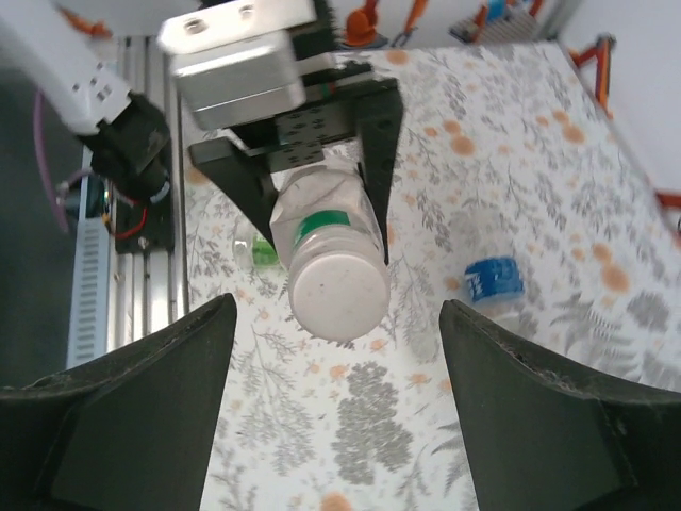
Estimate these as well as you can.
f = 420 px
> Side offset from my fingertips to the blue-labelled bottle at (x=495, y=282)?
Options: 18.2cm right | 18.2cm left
18.2cm right
